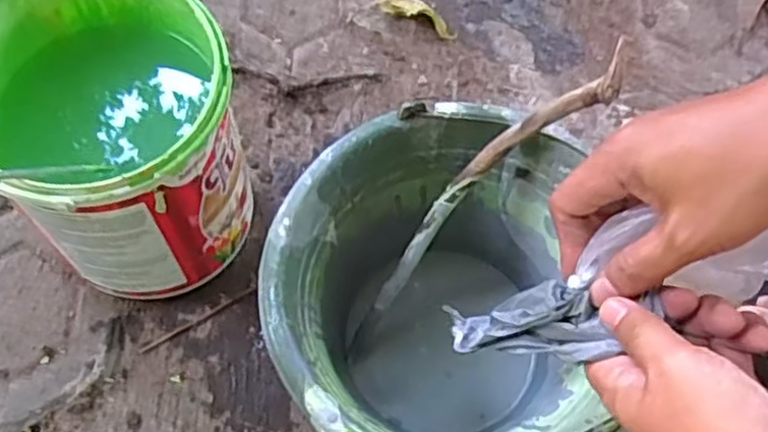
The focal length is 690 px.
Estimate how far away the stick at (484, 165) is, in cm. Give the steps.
Edges: (381, 287), (623, 64)
Actual size ≈ 22.8 cm
Size in pixels = √((623 − 381)² + (287 − 64)²) = 329 px
Depth = focal length × actual size / size in pixels = 690 × 22.8 / 329 = 47.8 cm
